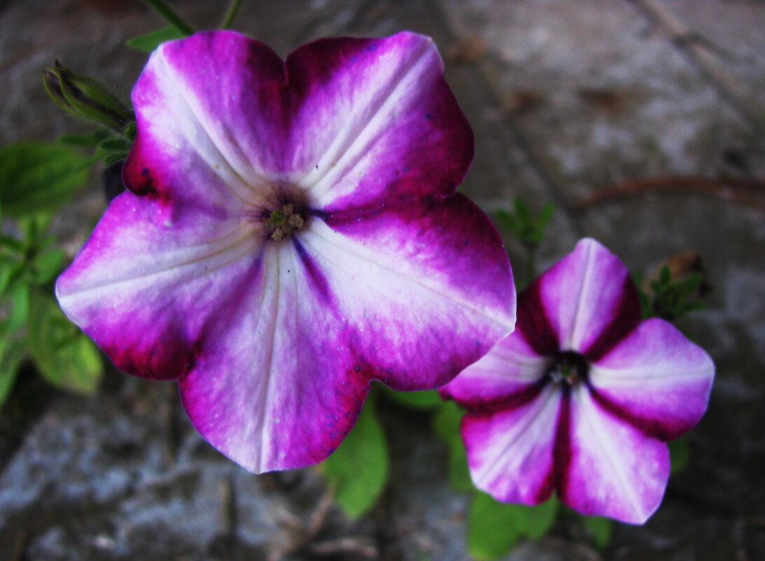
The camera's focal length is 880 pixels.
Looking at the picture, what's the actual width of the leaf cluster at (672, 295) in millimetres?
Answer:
12 mm
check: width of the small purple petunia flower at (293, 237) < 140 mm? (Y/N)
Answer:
Y.
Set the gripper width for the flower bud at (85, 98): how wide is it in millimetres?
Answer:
Around 6 mm, I'd say.
